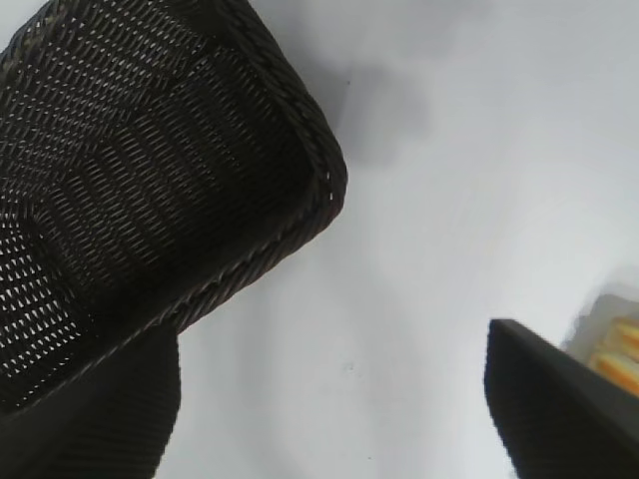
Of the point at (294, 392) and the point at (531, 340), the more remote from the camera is the point at (294, 392).
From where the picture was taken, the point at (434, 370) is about 31.7 cm away.
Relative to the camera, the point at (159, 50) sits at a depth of 32.8 cm.
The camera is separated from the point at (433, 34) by 32.2 cm.
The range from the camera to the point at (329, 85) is 33.6 cm.
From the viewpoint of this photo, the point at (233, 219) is 34.4 cm away.
